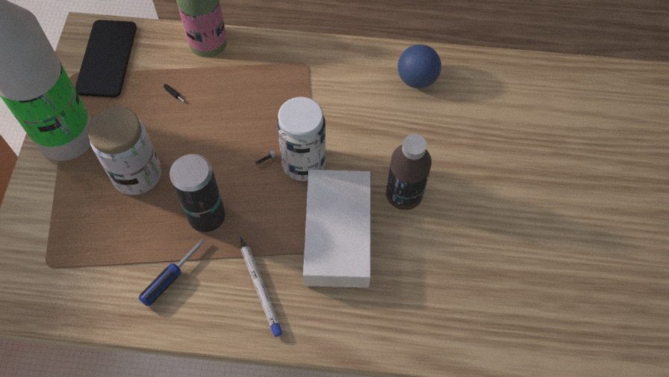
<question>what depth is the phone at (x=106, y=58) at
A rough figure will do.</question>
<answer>1.11 meters</answer>
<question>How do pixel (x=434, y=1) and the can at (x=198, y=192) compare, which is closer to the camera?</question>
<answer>The can at (x=198, y=192)</answer>
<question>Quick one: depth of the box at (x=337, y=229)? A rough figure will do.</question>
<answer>0.94 meters</answer>
